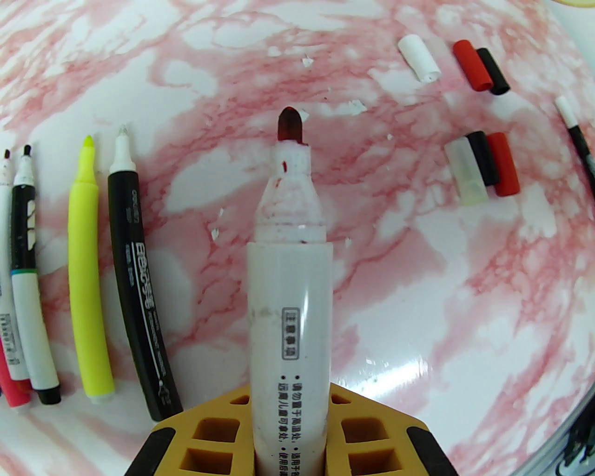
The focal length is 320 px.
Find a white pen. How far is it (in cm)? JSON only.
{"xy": [288, 297], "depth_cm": 5.2}
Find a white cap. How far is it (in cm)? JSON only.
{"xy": [419, 58], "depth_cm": 15.0}
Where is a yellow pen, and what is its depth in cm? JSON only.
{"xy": [88, 278], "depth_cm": 10.9}
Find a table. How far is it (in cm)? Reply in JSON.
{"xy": [418, 302], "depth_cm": 14.0}
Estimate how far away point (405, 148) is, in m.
0.15
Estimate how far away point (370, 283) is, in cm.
13.8
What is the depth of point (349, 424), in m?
0.07
